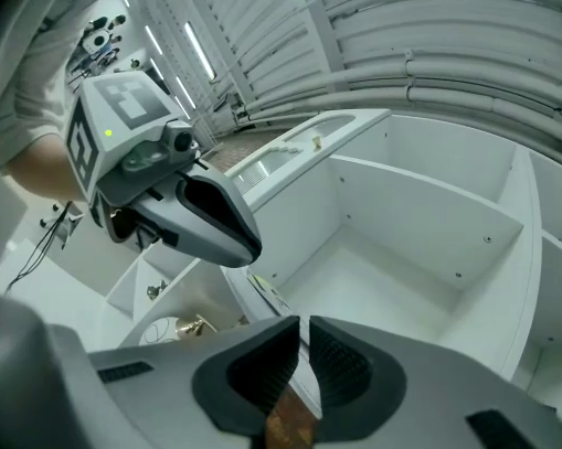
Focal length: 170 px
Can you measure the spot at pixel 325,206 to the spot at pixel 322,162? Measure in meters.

0.116 meters

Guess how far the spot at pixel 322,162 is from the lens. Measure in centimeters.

36.1 centimeters

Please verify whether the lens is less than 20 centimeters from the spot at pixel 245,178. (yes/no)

No

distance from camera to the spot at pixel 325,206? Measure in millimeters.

426 millimeters

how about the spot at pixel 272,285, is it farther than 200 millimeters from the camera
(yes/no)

Yes

